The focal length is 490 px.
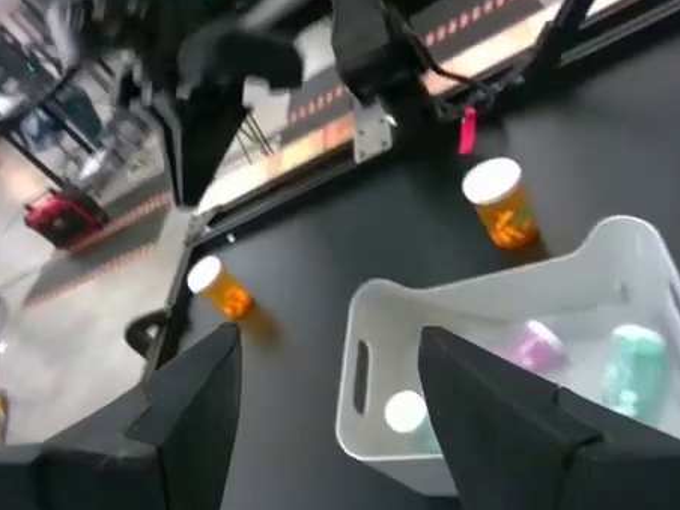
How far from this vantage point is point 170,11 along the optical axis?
0.283 metres

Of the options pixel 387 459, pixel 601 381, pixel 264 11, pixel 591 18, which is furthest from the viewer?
pixel 264 11

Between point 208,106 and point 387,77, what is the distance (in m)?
0.292

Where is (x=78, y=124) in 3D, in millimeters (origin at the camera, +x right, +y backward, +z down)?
(-2341, -4139, -1176)

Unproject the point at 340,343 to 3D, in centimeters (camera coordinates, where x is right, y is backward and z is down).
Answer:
(-0.1, -46.4, 8.4)

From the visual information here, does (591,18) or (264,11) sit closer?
(591,18)

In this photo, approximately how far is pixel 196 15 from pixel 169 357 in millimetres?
423

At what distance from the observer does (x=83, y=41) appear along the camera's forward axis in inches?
9.85

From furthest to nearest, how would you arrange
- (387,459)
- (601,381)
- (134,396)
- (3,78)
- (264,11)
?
1. (3,78)
2. (264,11)
3. (601,381)
4. (387,459)
5. (134,396)

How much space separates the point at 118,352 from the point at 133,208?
144.1 cm

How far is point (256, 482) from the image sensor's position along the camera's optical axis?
407 millimetres

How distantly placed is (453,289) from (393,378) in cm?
8.7

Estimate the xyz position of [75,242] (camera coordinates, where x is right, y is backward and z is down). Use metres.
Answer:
(-2.055, -3.586, -0.094)

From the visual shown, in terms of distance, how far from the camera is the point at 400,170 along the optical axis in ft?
1.944

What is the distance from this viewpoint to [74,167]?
434.3 centimetres

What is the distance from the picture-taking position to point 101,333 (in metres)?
2.508

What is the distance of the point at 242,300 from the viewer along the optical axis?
0.566m

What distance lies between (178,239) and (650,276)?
2656 mm

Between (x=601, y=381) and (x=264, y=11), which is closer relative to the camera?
(x=601, y=381)

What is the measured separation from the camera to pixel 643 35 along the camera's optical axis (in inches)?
20.24

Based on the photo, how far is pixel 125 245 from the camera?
10.076 feet

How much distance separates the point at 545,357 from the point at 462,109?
0.336 metres

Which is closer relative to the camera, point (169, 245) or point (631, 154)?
point (631, 154)
